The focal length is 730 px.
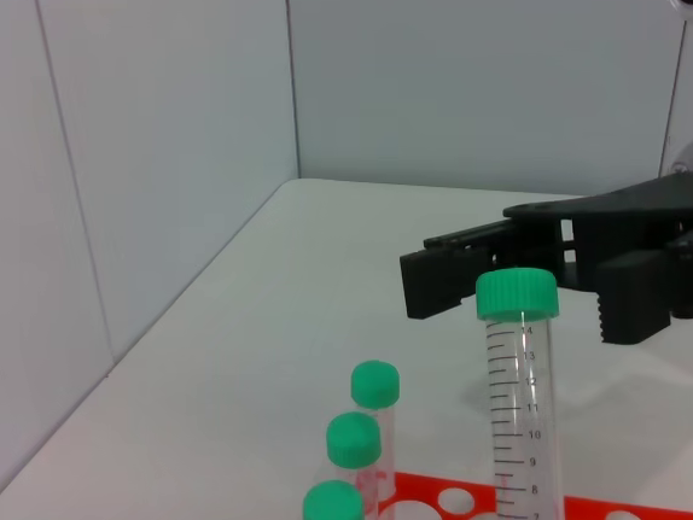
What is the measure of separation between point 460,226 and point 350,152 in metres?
0.170

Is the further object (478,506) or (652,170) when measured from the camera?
(652,170)

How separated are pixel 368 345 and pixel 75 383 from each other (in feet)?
0.641

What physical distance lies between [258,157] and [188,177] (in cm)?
14.2

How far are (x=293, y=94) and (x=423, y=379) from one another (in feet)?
1.315

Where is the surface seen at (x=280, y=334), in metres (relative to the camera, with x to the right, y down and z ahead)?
(-0.048, 0.055, 0.538)

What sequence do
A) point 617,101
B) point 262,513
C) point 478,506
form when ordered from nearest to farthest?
point 478,506
point 262,513
point 617,101

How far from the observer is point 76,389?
471 mm

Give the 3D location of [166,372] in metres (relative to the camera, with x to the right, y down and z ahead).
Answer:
(-0.122, 0.076, 0.502)

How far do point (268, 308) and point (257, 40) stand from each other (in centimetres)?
26.3

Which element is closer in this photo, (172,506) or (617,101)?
(172,506)

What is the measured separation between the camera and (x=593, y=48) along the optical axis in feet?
2.280

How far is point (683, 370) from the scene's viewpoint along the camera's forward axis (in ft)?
1.621

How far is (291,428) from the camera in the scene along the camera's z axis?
1.475 feet

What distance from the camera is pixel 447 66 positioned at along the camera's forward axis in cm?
73.3

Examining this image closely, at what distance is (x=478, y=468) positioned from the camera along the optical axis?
419mm

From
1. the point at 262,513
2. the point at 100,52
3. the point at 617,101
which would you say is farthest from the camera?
the point at 617,101

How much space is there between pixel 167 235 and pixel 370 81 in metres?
0.305

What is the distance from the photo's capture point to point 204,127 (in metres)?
0.594

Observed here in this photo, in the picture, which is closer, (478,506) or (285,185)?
(478,506)

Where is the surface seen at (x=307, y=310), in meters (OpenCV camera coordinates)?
(-0.030, 0.039, 0.568)

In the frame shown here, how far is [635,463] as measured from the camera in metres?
0.419

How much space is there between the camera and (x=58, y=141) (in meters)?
0.424
